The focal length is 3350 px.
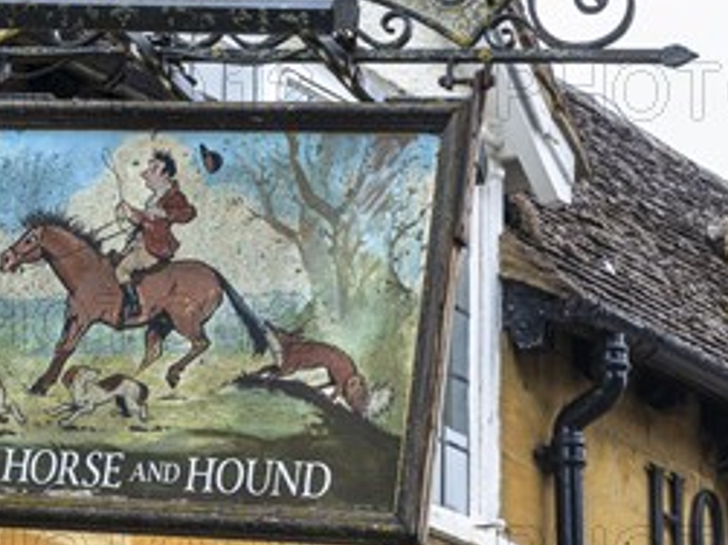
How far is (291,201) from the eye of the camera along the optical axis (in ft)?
34.3

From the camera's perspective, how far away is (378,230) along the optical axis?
10390 millimetres

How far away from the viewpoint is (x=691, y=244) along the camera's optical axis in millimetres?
20375

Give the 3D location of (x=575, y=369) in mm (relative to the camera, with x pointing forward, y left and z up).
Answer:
(16703, -1048, -481)

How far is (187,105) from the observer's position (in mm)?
10568

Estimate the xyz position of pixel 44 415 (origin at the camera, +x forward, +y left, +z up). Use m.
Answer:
(10.23, 0.98, -0.44)

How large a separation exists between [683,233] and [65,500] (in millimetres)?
10798

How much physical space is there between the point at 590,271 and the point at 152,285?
22.9ft

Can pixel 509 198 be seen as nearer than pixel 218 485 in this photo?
No

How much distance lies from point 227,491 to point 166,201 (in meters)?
1.02

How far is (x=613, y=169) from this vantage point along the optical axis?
67.4 ft

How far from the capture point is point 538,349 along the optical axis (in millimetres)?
16376

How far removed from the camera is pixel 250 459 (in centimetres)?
1012

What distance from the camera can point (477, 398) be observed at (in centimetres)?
1591

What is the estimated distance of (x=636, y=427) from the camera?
673 inches

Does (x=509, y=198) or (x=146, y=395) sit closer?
(x=146, y=395)

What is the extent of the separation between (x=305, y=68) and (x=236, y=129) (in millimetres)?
4542

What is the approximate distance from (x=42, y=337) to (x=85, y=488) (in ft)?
1.68

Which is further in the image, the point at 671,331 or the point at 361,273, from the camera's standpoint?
the point at 671,331

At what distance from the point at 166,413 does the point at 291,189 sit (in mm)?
811

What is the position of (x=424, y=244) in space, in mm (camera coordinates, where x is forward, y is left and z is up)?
(10352, -187, 85)
